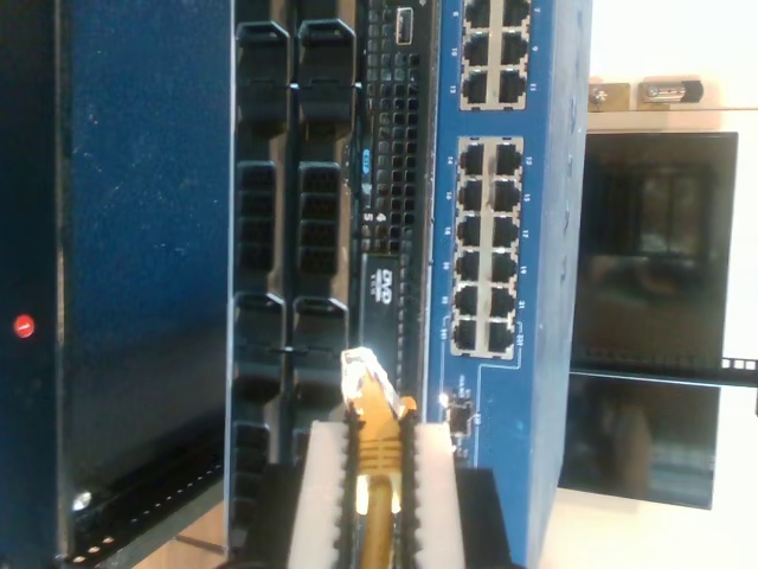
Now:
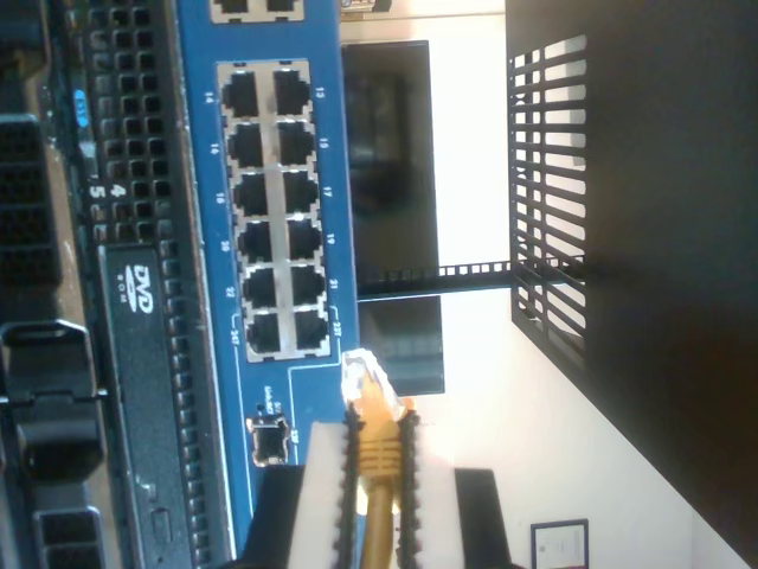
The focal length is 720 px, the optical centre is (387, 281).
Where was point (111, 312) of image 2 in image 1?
[364, 300]
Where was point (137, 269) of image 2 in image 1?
[385, 272]
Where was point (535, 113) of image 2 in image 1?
out of view
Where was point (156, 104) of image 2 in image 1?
[413, 163]
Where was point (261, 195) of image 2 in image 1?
[476, 231]
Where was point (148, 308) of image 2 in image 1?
[387, 300]
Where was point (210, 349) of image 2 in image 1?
[424, 337]
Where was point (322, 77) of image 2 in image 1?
[532, 150]
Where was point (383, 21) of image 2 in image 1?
[691, 112]
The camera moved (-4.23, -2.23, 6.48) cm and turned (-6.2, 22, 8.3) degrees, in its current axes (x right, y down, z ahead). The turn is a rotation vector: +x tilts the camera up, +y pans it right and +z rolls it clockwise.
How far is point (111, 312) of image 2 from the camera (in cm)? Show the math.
Match in image 1: (364, 300)
Lens distortion: small
Corrected for the turn = (364, 300) rotated by (6.2, -22, -8.3) degrees = (67, 244)
Disparity in y = 244 - 312 = -68 px
Pixels from centre = 244 - 281 = -37 px
Depth = (focal length * move down - pixels from centre * move ahead) / disparity = (720 * (-2.23) - (-37) * 6.48) / (-68) = (-1605.6 - (-239.76)) / (-68) = -1365.84 / (-68) = 20.1 cm
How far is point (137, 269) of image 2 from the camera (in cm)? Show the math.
Match in image 1: (385, 272)
Lens distortion: small
Corrected for the turn = (385, 272) rotated by (6.2, -22, -8.3) degrees = (86, 211)
Disparity in y = 211 - 269 = -58 px
Pixels from centre = 211 - 281 = -70 px
Depth = (focal length * move down - pixels from centre * move ahead) / disparity = (720 * (-2.23) - (-70) * 6.48) / (-58) = (-1605.6 - (-453.6)) / (-58) = -1152 / (-58) = 19.9 cm
